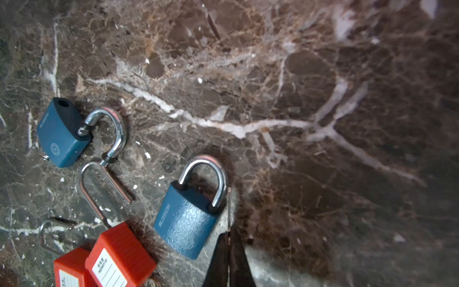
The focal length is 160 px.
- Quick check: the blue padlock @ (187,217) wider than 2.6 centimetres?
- Yes.
